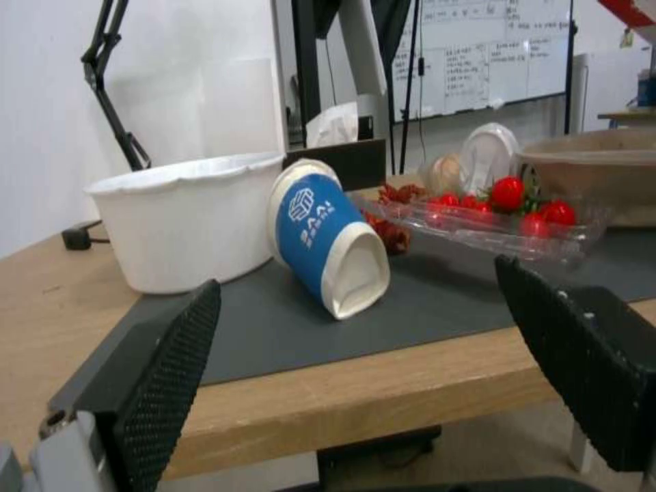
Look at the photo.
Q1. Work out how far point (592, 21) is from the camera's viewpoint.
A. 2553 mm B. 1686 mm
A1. A. 2553 mm

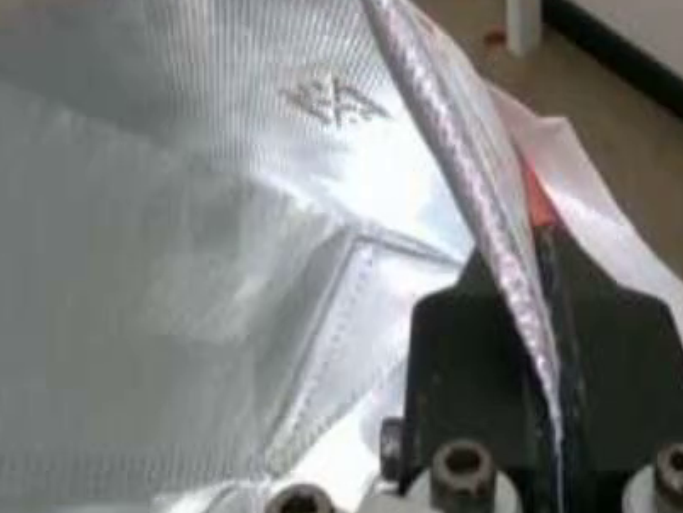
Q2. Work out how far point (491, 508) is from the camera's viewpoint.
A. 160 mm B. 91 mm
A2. B. 91 mm

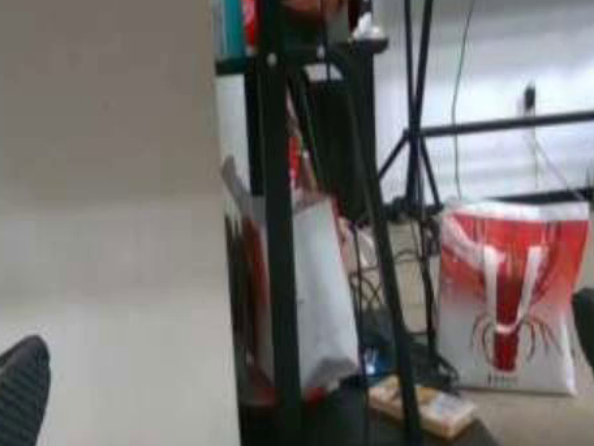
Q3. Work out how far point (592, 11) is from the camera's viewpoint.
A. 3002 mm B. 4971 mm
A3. A. 3002 mm

